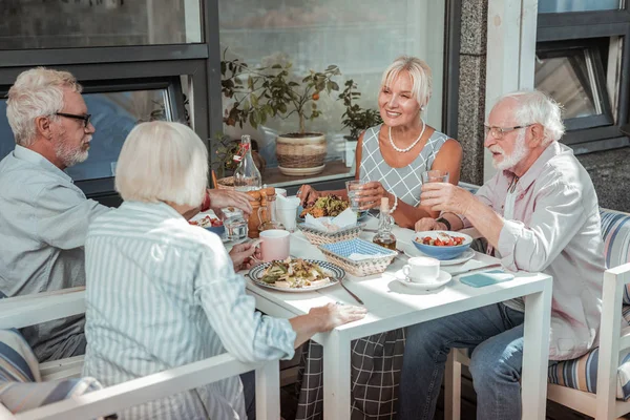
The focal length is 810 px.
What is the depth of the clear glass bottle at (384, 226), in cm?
242.8
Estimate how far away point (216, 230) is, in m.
2.56
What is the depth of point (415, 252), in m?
2.38
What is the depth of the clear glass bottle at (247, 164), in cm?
273.2
